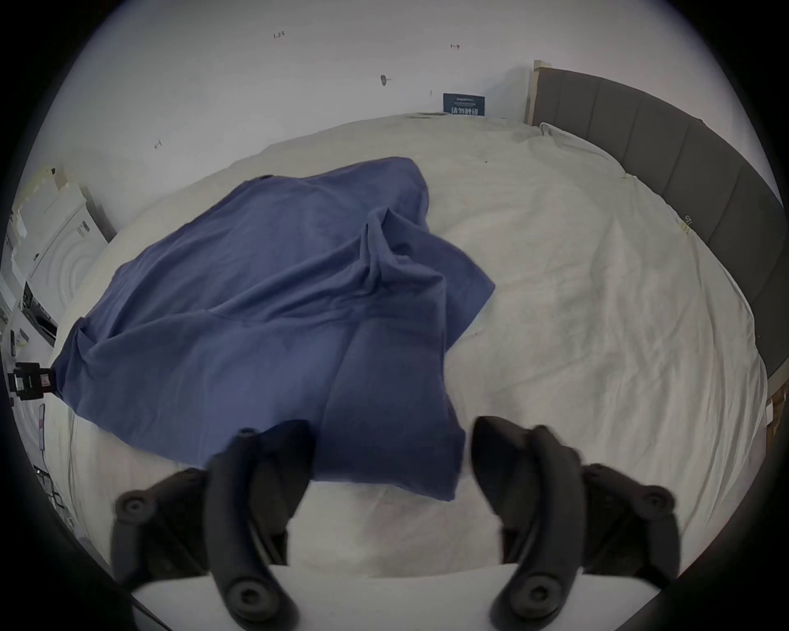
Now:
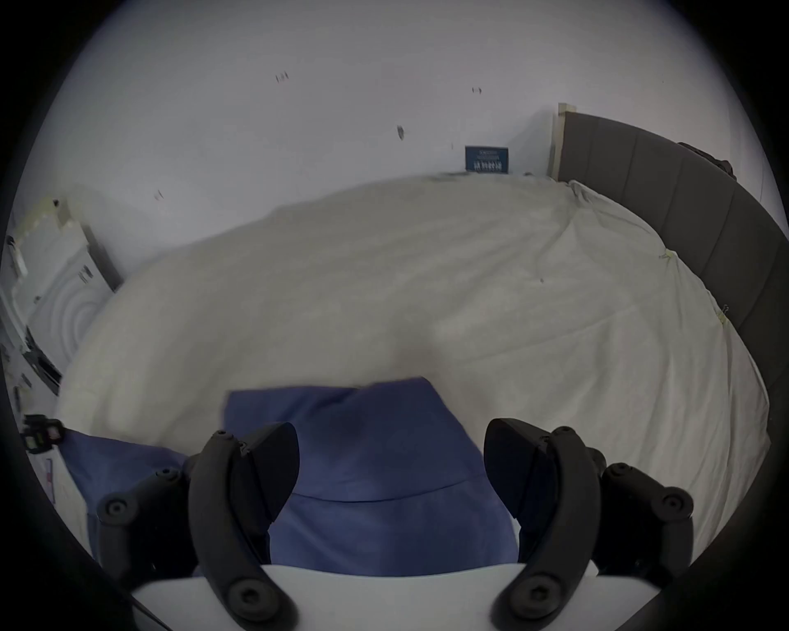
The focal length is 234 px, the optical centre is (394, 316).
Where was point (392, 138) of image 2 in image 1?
[375, 85]
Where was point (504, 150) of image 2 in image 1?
[481, 99]
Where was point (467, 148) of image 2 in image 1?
[445, 95]
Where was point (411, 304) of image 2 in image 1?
hidden
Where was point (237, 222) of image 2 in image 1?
[231, 161]
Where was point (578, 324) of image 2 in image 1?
[515, 181]
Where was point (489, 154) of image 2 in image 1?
[466, 101]
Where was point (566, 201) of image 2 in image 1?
[530, 132]
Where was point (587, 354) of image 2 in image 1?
[521, 194]
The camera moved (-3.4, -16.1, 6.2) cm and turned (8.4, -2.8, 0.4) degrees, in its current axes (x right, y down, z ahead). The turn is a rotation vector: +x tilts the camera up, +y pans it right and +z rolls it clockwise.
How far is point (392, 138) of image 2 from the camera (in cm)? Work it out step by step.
Match in image 1: (375, 85)
Lens distortion: too large to triangulate
Estimated depth: about 61.2 cm
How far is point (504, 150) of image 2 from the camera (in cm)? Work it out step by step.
Match in image 1: (481, 99)
Lens distortion: too large to triangulate
Estimated depth: about 65.3 cm
